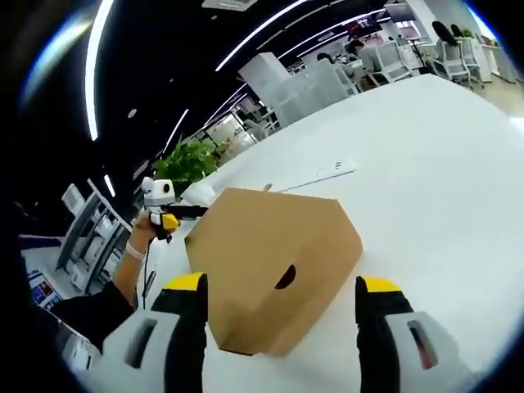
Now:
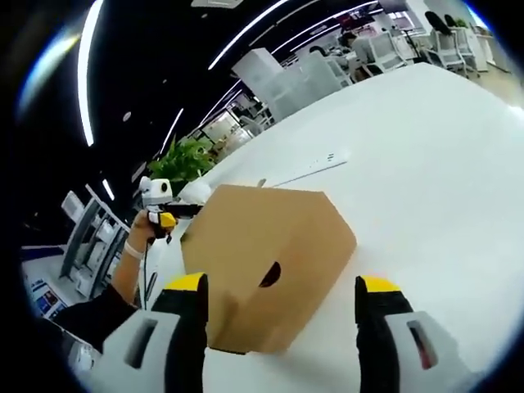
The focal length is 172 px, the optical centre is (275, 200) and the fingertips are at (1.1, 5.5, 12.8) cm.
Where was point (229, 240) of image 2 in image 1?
[239, 243]
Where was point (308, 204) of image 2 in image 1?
[321, 211]
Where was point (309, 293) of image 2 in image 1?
[317, 296]
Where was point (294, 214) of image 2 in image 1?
[309, 219]
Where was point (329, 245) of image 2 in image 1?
[339, 250]
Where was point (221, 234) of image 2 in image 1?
[230, 237]
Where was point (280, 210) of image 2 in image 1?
[294, 214]
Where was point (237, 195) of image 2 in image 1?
[246, 199]
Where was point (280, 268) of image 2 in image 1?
[295, 271]
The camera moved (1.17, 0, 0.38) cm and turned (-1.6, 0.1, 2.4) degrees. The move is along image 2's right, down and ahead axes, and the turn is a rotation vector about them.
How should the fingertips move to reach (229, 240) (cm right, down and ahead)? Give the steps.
In image 1: (239, 243)
Lens distortion: small
Corrected for the turn = (239, 243) rotated by (1.6, -0.1, -2.4) degrees = (241, 239)
Parallax in x = 241 - 229 = 12 px
Pixels from centre = 241 - 275 = -34 px
Depth = (focal length * move right - pixels from centre * move ahead) / parallax = (172 * 1.17 - (-34) * 0.38) / 12 = (201.24 - (-12.92)) / 12 = 214.16 / 12 = 17.8 cm
Right of the camera: about -4.9 cm
Down from the camera: about 4.4 cm
From the fingertips = (right, down, depth) - fingertips = (-4.9, 4.4, 17.8) - (1.1, 5.5, 12.8) = (-6.0, -1.1, 5.0) cm
If I closed now, would that point be between the fingertips? no
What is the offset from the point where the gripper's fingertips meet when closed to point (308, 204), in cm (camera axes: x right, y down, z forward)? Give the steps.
In image 1: (321, 211)
Lens distortion: small
Corrected for the turn = (321, 211) rotated by (1.6, -0.1, -2.4) degrees = (321, 204)
Parallax in x = 321 - 308 = 13 px
Pixels from centre = 321 - 275 = 46 px
Depth = (focal length * move right - pixels from centre * move ahead) / parallax = (172 * 1.17 - 46 * 0.38) / 13 = (201.24 - 17.48) / 13 = 183.76 / 13 = 14.1 cm
Right of the camera = (x - centre x) * depth / focal length = (308 - 275) * 14.1 / 172 = 2.7 cm
Down from the camera = (y - centre y) * depth / focal length = (204 - 200) * 14.1 / 172 = 0.3 cm
From the fingertips = (right, down, depth) - fingertips = (2.7, 0.3, 14.1) - (1.1, 5.5, 12.8) = (1.6, -5.2, 1.3) cm
If I closed now, would that point be between the fingertips? no
